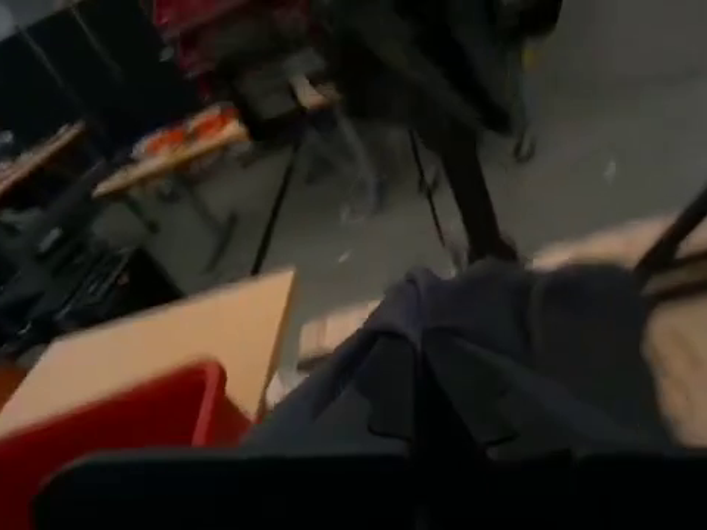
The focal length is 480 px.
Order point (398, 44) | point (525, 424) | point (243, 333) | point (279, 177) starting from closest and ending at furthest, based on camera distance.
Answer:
point (525, 424), point (398, 44), point (243, 333), point (279, 177)

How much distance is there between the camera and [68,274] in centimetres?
270.9

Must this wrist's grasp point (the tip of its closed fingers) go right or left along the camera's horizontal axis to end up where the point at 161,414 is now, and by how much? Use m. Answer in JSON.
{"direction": "left", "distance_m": 0.264}

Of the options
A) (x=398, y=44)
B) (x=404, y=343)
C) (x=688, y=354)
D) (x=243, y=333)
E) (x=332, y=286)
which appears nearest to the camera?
(x=404, y=343)

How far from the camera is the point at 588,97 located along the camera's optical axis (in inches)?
128.15

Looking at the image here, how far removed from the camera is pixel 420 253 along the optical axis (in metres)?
2.555

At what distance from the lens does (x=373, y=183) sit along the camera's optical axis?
10.754 ft

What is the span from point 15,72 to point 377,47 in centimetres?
453.6

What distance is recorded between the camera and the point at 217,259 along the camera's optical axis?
3475 mm

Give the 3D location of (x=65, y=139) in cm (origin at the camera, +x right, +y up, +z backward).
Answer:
(-195.2, 85.5, -334.9)

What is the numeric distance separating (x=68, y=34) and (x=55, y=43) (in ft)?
0.390

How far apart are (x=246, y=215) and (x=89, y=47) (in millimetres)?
1724

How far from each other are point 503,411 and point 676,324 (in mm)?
731

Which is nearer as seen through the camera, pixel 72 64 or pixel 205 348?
pixel 205 348

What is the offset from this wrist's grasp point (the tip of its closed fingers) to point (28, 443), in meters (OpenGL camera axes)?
(-0.446, -0.217, -0.542)

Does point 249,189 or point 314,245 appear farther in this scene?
point 249,189

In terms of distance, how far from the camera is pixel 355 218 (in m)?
3.160

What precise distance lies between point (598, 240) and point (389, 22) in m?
0.776

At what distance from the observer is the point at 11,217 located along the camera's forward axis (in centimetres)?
310.2

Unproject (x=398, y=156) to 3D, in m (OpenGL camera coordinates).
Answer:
(0.341, 0.810, -3.572)

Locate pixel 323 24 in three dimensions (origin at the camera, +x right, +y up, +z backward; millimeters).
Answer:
(-12, 100, -200)

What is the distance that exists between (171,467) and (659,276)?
84.4 centimetres

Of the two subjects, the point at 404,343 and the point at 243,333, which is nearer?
the point at 404,343

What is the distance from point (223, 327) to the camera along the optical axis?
1048mm

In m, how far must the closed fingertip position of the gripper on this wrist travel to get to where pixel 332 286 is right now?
2.554

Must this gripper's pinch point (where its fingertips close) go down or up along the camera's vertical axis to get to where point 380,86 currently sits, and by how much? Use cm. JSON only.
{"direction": "up", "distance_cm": 10.2}

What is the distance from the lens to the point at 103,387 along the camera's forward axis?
105.1 cm
